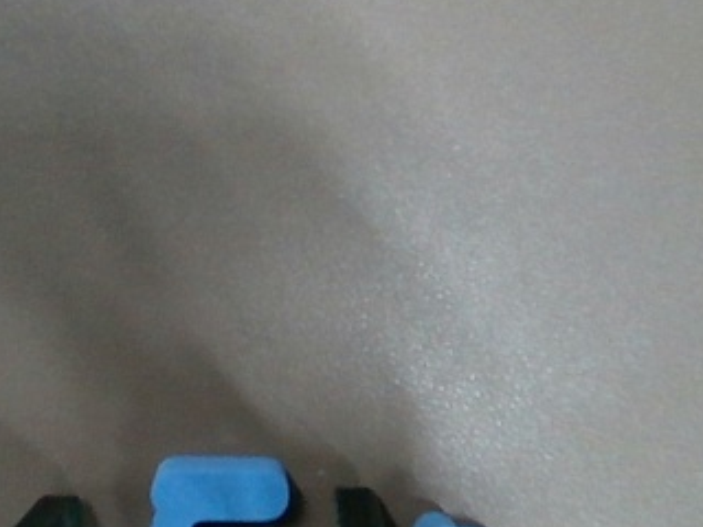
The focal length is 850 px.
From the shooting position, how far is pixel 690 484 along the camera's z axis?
0.164 metres

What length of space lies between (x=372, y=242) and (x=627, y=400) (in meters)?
0.055

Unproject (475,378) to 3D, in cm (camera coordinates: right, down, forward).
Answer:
(2.2, 2.0, 15.6)

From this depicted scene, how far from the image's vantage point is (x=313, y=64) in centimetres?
14.6

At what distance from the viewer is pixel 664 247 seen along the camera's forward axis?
159 mm

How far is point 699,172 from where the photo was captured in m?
0.158

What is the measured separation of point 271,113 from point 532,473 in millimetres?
80

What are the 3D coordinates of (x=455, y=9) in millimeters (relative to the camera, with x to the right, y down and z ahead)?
(18, -44, 149)

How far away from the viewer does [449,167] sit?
15.1 cm

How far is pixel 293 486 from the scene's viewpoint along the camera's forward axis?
153mm

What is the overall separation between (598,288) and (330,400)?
0.052m

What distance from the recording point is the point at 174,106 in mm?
143

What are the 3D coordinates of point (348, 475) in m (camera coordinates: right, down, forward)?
(-0.001, 0.037, 0.154)

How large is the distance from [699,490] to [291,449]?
7.5 centimetres

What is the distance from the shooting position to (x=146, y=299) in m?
0.146

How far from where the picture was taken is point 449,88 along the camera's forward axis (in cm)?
15.0

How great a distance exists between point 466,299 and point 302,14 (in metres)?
0.058

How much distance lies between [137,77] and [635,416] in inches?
4.23
